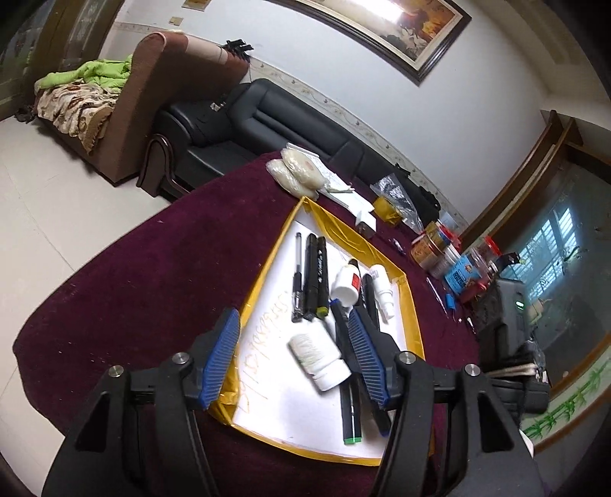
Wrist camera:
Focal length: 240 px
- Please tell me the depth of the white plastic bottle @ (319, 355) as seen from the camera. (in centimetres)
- Maybe 19cm.
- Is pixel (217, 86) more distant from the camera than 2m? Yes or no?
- No.
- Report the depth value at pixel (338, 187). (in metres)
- Pixel (338, 187) sits about 0.60m away.
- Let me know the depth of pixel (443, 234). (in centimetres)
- About 55cm from the camera.
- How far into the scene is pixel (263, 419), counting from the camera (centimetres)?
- Its depth is about 14cm.
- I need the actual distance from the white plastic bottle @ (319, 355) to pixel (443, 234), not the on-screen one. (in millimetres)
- They're about 550mm apart.
